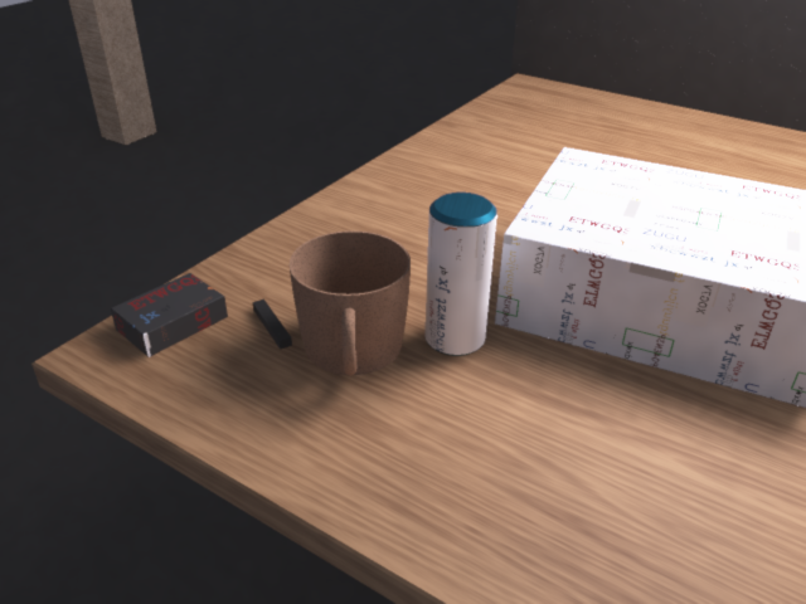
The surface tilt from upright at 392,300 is 2 deg.
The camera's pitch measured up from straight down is 55 deg.
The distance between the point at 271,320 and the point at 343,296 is 0.125 metres.
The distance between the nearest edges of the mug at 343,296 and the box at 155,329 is 0.077 metres.
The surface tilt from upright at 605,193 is 90 deg.
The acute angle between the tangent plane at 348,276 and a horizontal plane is 85 deg.
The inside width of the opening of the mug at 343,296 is 0.095 metres.
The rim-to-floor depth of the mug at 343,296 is 0.077 metres.
